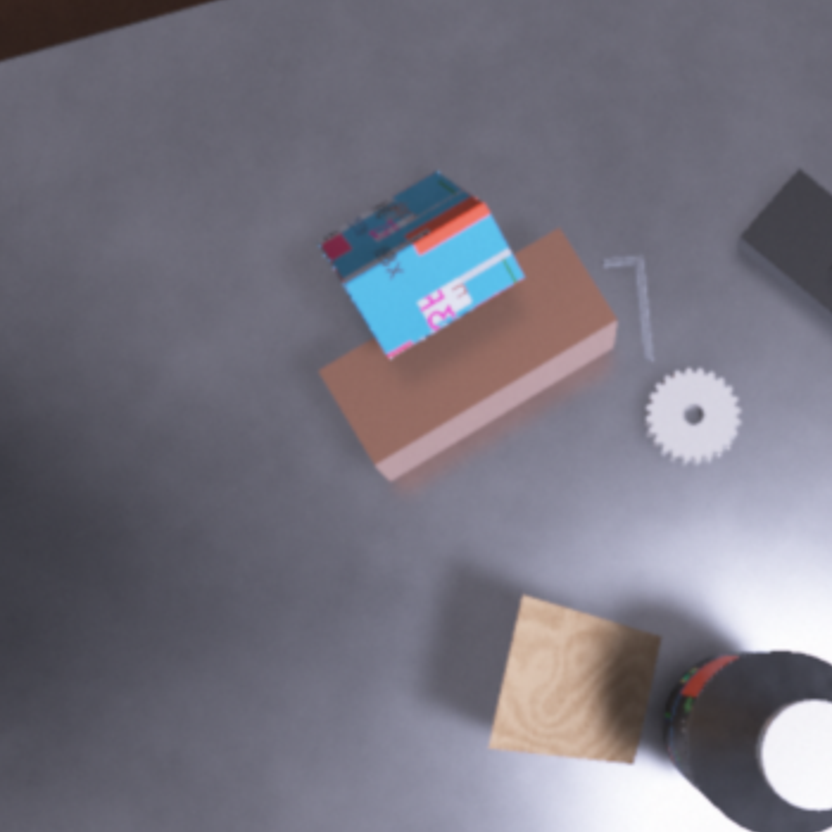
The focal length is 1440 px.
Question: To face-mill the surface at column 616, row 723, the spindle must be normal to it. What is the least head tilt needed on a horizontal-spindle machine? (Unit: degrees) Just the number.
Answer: 31

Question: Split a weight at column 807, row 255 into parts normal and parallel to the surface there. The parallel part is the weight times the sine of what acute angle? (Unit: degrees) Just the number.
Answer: 0

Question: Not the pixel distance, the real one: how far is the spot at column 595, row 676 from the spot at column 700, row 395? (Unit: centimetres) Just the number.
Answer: 12.7

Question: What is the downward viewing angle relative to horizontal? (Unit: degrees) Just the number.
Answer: 78

